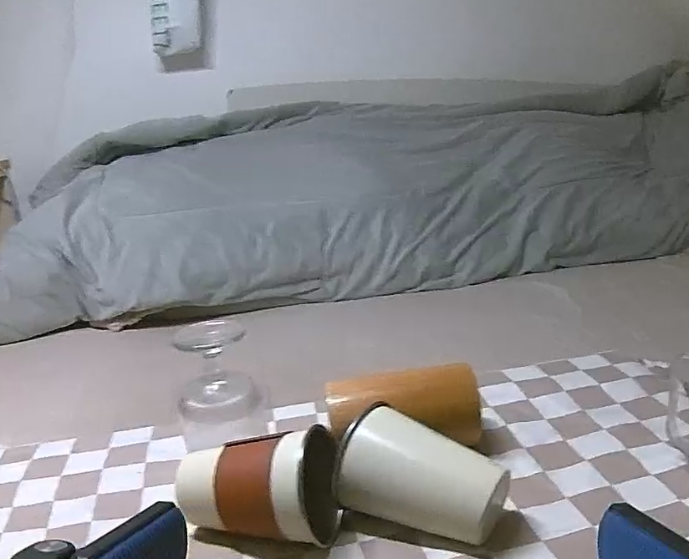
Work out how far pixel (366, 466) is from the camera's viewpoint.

Roughly 399mm.

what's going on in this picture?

some cups and clear glassware are sitting on a checkered cloth, with a grey cover draped over something long against the wall behind them.

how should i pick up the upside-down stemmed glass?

gently, by its stem

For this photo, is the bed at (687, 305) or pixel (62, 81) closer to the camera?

The bed at (687, 305).

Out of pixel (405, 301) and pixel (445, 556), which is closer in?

Pixel (445, 556).

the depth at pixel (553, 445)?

Roughly 495mm.

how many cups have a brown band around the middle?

just one

